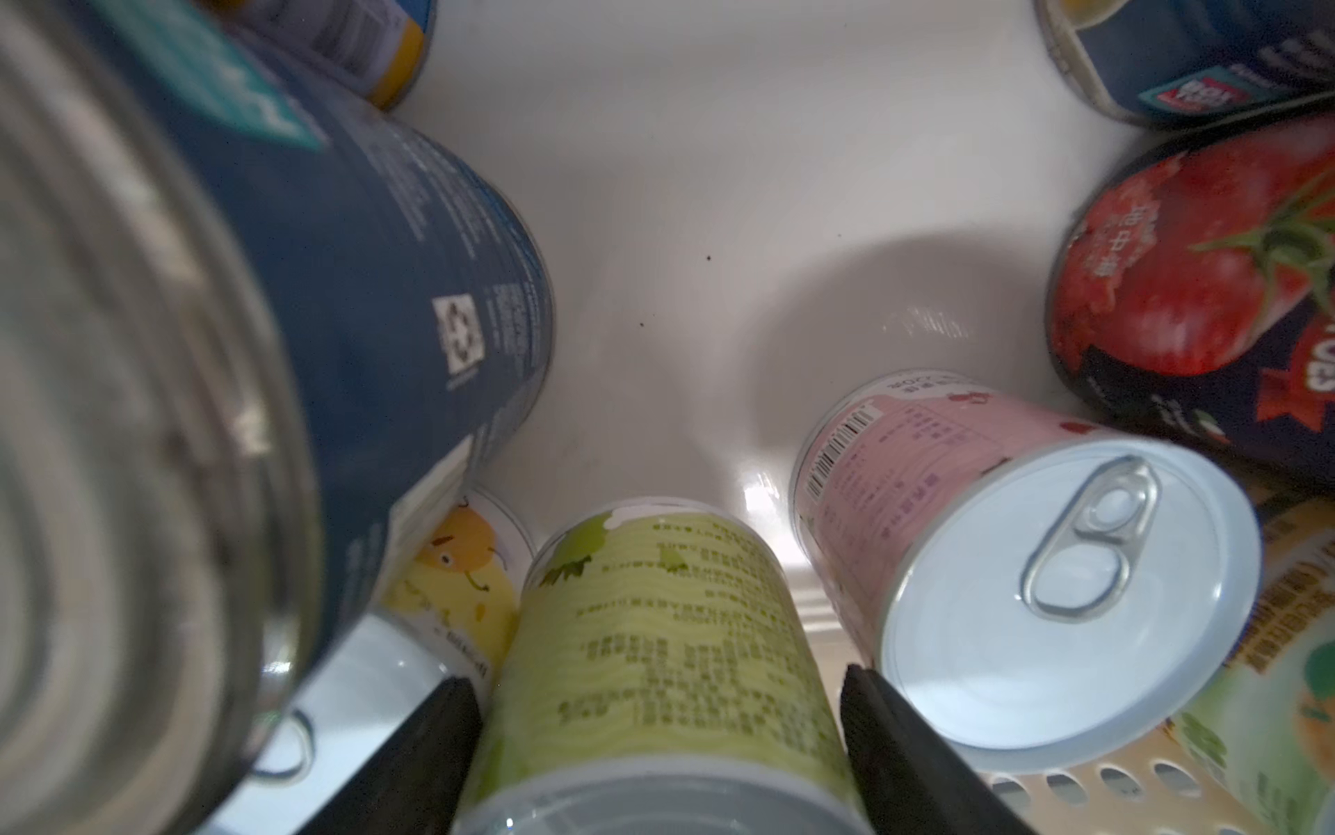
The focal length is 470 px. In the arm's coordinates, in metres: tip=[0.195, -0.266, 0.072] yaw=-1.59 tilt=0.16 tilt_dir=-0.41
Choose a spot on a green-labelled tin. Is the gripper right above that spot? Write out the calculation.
Green-labelled tin: pixel (649, 615)
Spot straight below the gripper: (647, 537)
Error right in the image ≈ -0.003 m
Error up in the image ≈ 0.028 m (measured parallel to the ground, though from here the point appears below the landing spot)
Image right, in the arm's axes = (cos(yaw), sin(yaw)) = (cos(-1.59), sin(-1.59)) = (-0.019, -1.000)
Image up, in the arm's axes = (-sin(yaw), cos(yaw)) = (1.000, -0.019)
Move = error right × image right + error up × image up = -0.003 × (-0.019, -1.000) + 0.028 × (1.000, -0.019) = (0.028, 0.002) m
New position = tip + move = (0.195, -0.266) + (0.028, 0.002) = (0.223, -0.264) m
Length of the move = √(0.028² + 0.002²) = 0.028 m
Lined up (within 0.02 m)? 0.028 ≥ 0.02, so no
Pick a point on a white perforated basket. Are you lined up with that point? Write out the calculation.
White perforated basket: pixel (685, 143)
Spot straight below the gripper: (647, 537)
Error right in the image ≈ 0.011 m
Error up in the image ≈ 0.105 m
Image right, in the arm's axes = (cos(yaw), sin(yaw)) = (cos(-1.59), sin(-1.59)) = (-0.019, -1.000)
Image up, in the arm's axes = (-sin(yaw), cos(yaw)) = (1.000, -0.019)
Move = error right × image right + error up × image up = 0.011 × (-0.019, -1.000) + 0.105 × (1.000, -0.019) = (0.105, -0.013) m
New position = tip + move = (0.195, -0.266) + (0.105, -0.013) = (0.300, -0.279) m
Length of the move = √(0.105² + (-0.013)²) = 0.106 m
Lined up (within 0.02 m)? 0.106 ≥ 0.02, so no
